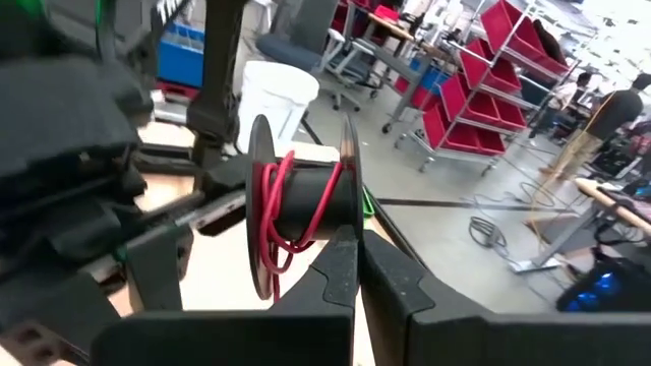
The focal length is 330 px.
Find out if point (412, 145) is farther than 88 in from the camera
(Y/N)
Y.
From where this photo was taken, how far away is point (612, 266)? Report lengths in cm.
200.5 cm.
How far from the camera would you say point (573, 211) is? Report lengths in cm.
365.4 cm.
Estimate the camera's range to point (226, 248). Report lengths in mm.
518 mm.
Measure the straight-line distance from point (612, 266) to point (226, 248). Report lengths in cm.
245.8 cm.
